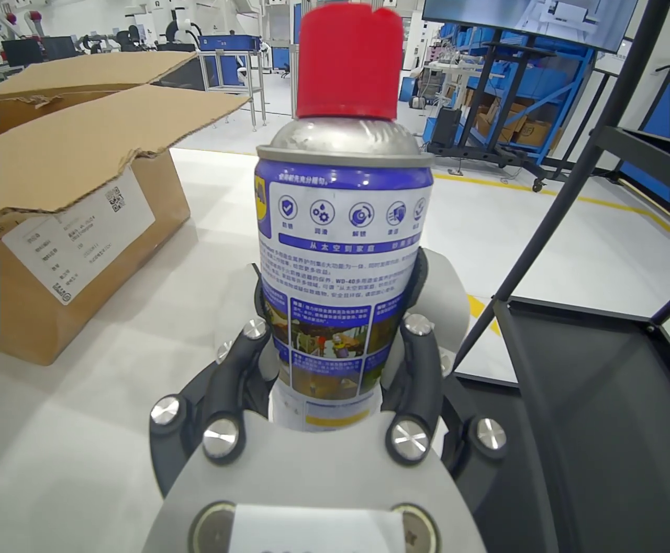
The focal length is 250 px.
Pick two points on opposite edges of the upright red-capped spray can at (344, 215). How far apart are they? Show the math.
True size ≈ 5.5 cm
Opposite edges: (256, 218), (425, 214)
Size in pixels = √((425 − 256)² + (218 − 214)²) = 169 px
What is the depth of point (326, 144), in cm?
6.7
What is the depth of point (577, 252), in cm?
137.1
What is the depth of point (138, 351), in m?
0.208
